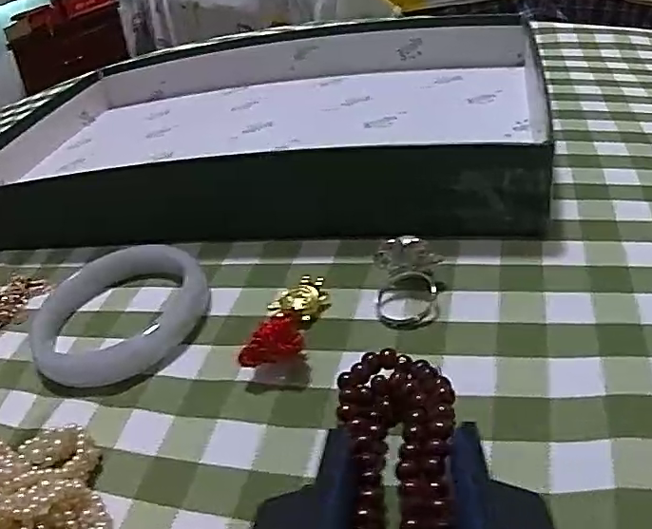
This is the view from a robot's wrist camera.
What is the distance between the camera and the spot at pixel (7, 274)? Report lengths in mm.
254 millimeters
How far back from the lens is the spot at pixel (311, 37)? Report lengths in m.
0.386 meters
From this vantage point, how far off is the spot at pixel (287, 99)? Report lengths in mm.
365 millimeters
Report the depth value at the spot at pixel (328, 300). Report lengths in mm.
186 millimeters
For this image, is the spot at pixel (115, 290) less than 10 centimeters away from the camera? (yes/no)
No
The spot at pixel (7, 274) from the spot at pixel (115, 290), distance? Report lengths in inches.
3.1 inches
